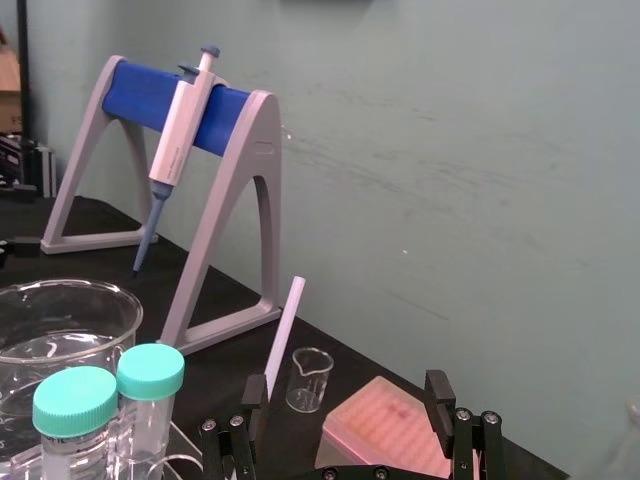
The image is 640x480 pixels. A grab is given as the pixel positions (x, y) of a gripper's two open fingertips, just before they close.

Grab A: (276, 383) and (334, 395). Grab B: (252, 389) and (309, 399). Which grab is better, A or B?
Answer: A

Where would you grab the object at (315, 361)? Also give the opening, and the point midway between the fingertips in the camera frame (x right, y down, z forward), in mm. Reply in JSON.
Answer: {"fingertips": [[276, 376], [336, 392]], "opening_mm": 60, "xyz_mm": [-17, 134, 382]}

